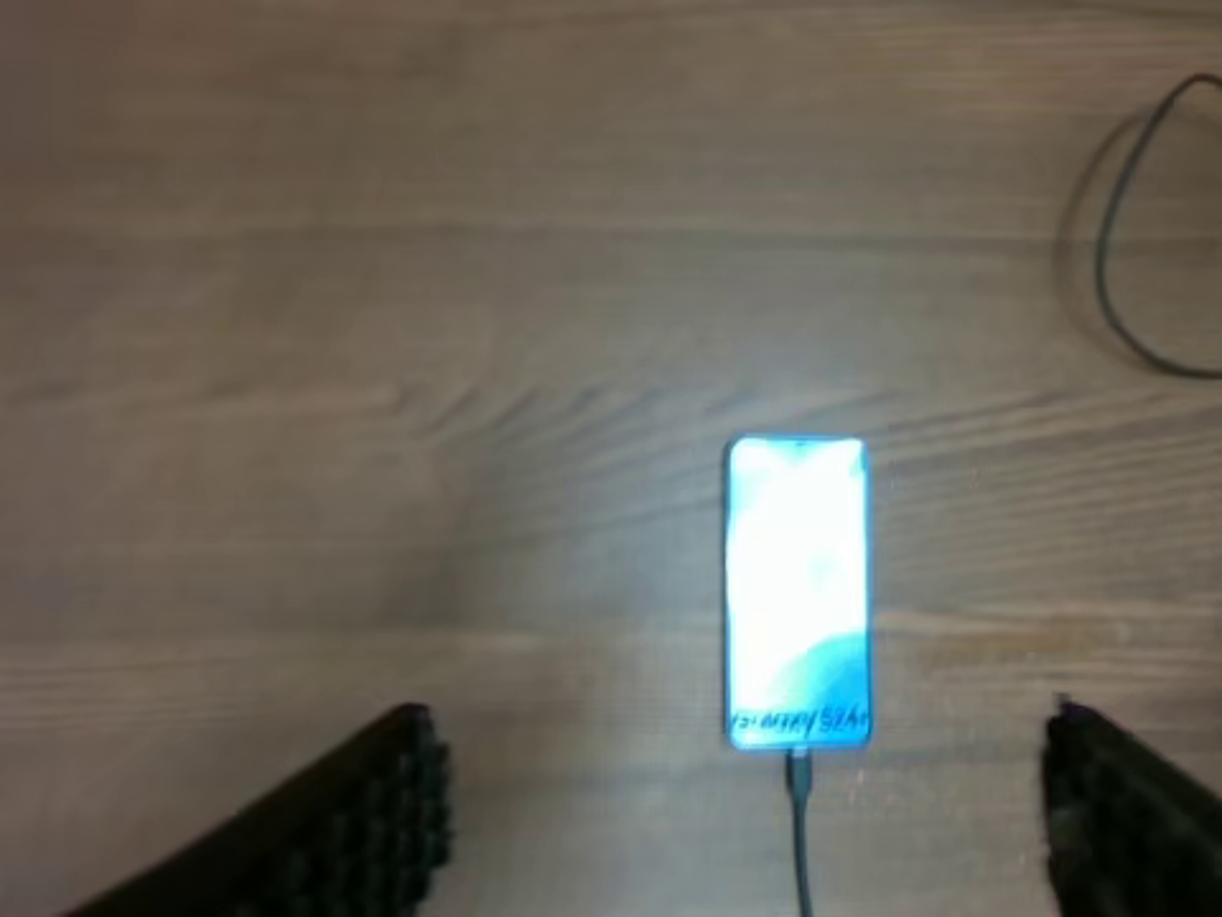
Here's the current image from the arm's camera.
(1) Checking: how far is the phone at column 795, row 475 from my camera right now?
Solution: ~0.436 metres.
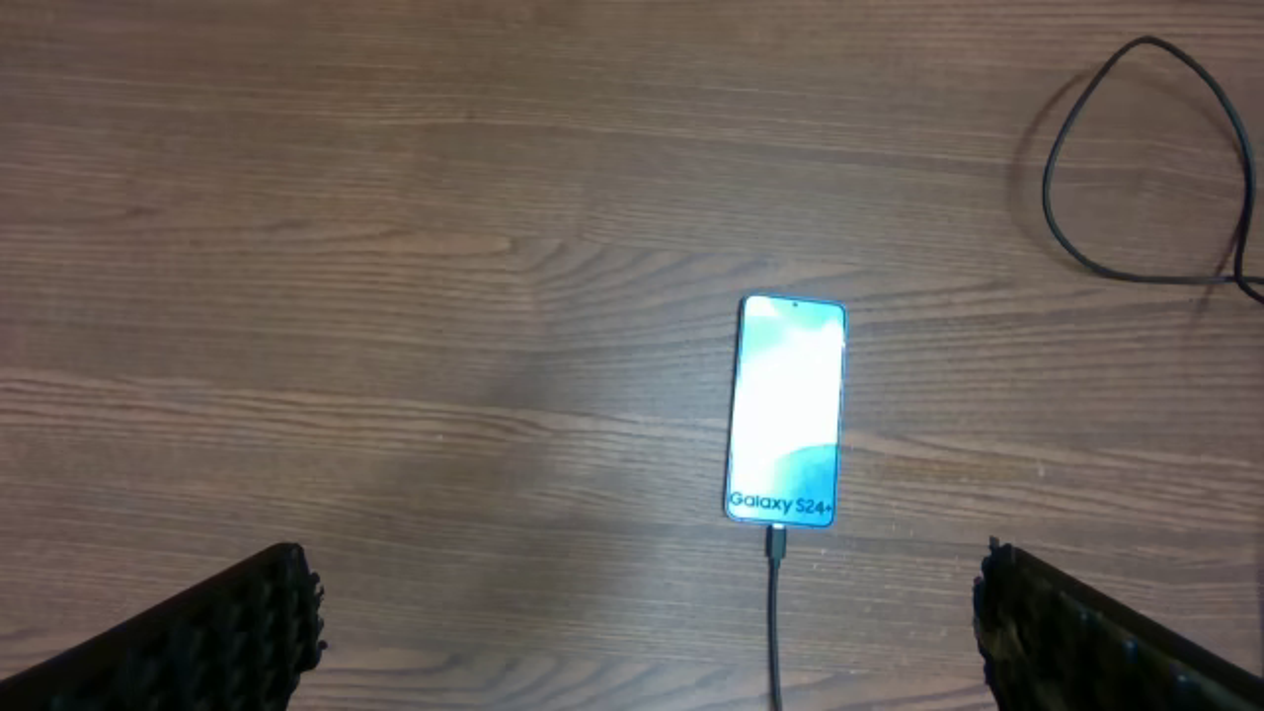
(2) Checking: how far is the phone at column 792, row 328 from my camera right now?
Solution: ~0.454 metres.
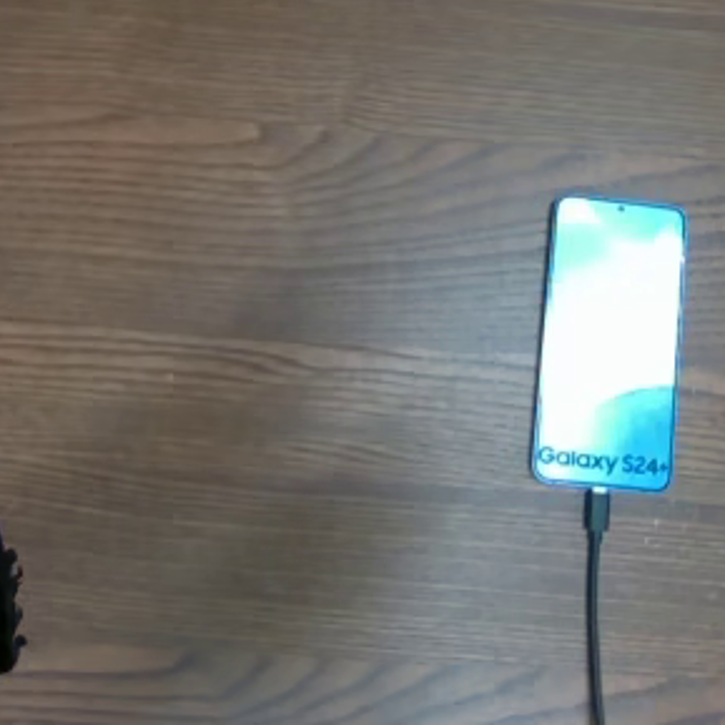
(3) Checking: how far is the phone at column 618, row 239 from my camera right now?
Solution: ~0.454 metres.
